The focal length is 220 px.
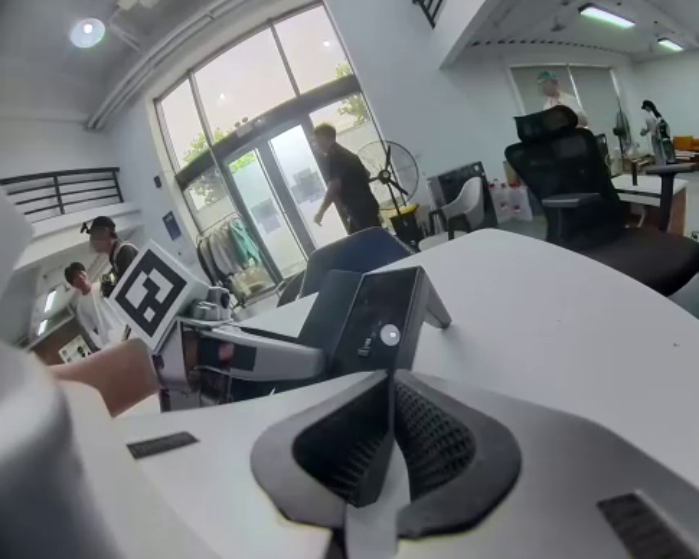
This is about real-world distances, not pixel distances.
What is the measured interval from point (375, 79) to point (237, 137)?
2.311 m

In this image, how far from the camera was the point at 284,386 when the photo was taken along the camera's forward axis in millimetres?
183

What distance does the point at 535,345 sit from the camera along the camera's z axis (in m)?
0.154

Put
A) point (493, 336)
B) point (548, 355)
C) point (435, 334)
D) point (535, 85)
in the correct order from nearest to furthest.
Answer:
point (548, 355) → point (493, 336) → point (435, 334) → point (535, 85)

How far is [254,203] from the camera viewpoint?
3441 millimetres

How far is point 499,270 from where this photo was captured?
0.933ft

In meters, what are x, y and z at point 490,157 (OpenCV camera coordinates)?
(2.045, -1.840, 2.519)

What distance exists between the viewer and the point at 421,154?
2680mm

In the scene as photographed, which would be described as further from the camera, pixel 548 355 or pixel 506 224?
pixel 506 224

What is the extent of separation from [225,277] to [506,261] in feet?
12.567

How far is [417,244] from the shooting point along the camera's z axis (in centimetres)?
280.7

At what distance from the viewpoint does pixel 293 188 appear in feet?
10.798

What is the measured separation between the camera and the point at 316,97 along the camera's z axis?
271.8 centimetres

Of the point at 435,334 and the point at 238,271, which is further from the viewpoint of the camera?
the point at 238,271

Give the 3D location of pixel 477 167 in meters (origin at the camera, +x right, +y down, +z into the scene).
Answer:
(1.419, -1.285, 2.008)

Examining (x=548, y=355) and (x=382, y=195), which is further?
(x=382, y=195)

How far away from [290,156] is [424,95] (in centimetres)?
218.6

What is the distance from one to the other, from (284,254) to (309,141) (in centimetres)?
184.0

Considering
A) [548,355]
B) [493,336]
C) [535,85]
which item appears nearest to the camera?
[548,355]

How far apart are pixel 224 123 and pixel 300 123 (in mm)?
1363

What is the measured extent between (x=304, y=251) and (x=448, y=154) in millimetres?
2704

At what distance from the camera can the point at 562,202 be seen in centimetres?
39.9

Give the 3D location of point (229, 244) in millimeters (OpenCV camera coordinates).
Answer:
(-1887, -527, 3299)
